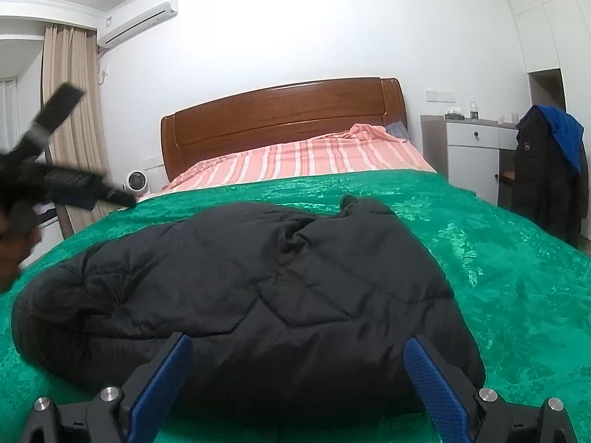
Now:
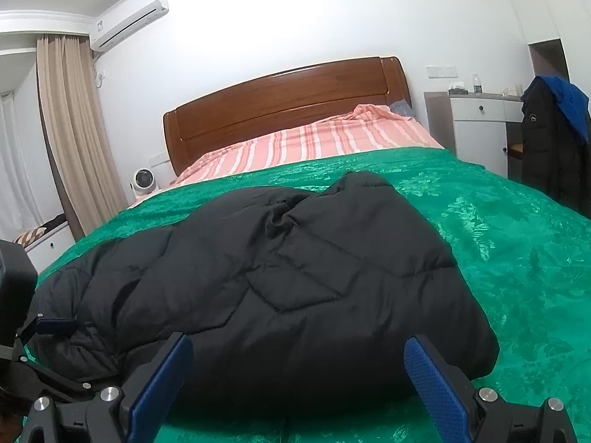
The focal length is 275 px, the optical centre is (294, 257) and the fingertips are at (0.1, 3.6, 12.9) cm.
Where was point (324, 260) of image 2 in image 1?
[333, 281]
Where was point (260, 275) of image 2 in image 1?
[271, 288]
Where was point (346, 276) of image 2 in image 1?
[355, 297]
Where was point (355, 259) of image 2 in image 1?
[363, 282]
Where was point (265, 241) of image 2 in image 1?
[276, 255]
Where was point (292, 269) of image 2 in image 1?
[303, 286]
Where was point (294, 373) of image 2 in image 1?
[300, 385]
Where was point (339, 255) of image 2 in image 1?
[348, 277]
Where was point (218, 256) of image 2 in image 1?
[226, 264]
